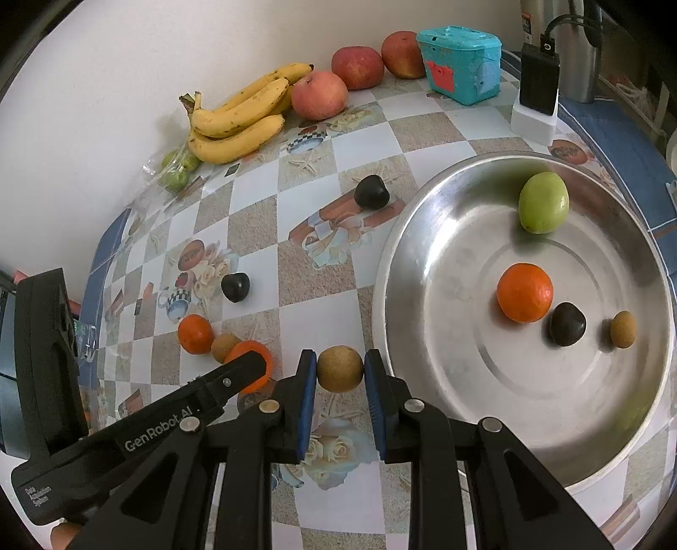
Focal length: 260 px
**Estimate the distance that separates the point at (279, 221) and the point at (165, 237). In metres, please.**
0.221 m

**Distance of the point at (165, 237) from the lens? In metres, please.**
0.325 m

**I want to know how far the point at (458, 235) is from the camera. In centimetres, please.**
17.1 cm

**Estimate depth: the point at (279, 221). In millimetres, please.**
240 mm

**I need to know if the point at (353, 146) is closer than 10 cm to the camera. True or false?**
false

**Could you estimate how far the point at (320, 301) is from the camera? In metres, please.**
0.197 m

